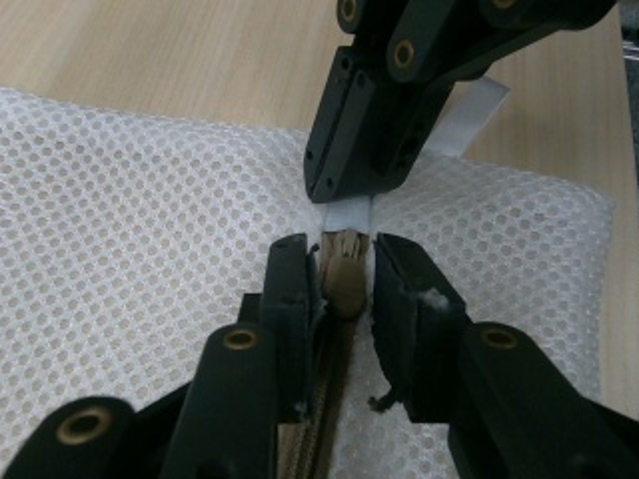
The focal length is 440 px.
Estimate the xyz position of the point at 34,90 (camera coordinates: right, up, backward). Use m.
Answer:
(-0.097, 0.051, -0.143)

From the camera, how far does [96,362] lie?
10.7 centimetres

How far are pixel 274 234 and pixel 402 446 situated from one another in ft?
0.200

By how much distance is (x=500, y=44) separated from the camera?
0.240 feet

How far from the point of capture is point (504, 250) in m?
0.116

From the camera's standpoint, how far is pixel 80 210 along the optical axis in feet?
0.402

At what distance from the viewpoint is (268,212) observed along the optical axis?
0.122 metres

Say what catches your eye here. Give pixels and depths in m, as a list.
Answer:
- tan puller (344, 286): 0.097 m

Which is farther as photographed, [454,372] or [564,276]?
[564,276]

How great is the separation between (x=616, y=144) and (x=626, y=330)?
6.3 cm

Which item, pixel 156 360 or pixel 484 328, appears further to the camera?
pixel 156 360

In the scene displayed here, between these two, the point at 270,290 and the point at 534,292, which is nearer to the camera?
the point at 270,290

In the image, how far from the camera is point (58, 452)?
4.9 centimetres

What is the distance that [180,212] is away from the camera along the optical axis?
4.82 inches

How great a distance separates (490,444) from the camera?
0.059 m

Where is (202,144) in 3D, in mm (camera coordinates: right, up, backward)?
(-35, 29, -130)

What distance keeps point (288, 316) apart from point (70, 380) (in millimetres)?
70

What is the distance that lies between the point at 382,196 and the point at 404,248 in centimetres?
3.6
